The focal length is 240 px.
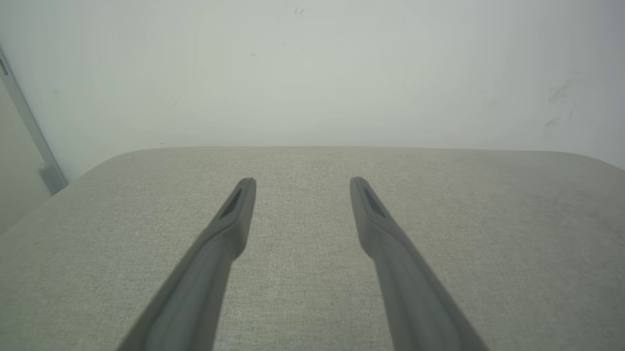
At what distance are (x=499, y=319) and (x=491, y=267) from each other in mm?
55

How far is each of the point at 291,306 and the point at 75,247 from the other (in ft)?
0.826

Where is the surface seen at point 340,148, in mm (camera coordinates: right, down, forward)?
(58, -36, 488)

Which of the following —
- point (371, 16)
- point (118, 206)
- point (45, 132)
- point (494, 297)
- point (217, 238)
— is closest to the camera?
point (217, 238)

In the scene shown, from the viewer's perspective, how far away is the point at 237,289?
0.705 ft

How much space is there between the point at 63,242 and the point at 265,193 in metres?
0.239

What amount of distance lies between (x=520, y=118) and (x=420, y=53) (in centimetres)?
38.0

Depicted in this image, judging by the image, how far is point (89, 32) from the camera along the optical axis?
53.1 cm

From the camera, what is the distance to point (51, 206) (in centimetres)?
32.6

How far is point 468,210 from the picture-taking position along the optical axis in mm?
315

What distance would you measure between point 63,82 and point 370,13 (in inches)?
30.88

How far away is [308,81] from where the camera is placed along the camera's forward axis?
1.978ft

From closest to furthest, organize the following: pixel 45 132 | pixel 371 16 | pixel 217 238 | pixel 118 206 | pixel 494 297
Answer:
pixel 217 238
pixel 494 297
pixel 118 206
pixel 371 16
pixel 45 132

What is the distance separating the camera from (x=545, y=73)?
617 mm

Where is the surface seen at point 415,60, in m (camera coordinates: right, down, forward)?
(0.258, -0.264, 0.589)

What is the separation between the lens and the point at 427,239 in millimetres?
270

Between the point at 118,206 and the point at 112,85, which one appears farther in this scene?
the point at 112,85

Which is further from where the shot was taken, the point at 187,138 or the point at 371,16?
the point at 187,138

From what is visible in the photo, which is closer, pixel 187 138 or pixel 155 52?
pixel 155 52

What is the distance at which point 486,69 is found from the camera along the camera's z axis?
609mm

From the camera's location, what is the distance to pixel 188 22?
532mm

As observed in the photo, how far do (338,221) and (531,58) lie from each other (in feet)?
2.337

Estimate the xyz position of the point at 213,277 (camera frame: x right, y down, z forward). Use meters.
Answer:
(-0.027, 0.031, 0.065)
